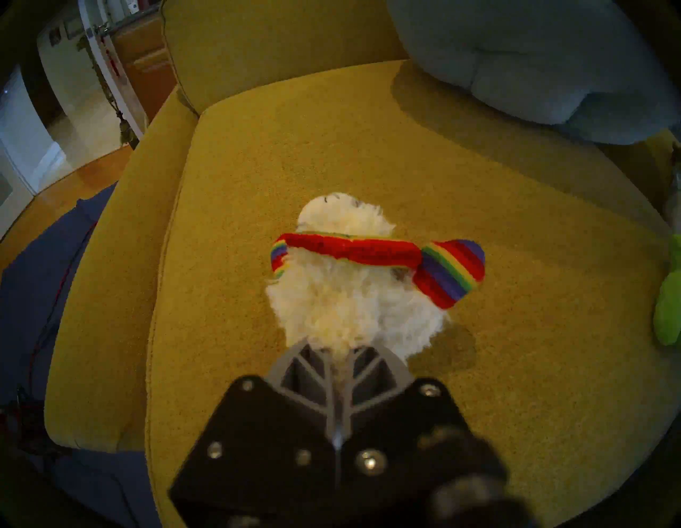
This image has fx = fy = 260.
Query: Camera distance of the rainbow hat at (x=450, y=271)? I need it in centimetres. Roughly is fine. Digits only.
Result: 10
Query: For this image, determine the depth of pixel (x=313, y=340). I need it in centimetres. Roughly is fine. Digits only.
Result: 10
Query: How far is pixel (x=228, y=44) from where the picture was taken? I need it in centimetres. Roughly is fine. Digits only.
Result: 41
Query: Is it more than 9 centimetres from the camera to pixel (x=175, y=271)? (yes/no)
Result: Yes
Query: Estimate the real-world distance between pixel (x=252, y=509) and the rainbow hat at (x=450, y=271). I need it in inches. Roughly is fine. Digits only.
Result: 4
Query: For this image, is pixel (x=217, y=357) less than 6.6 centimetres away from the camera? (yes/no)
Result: No
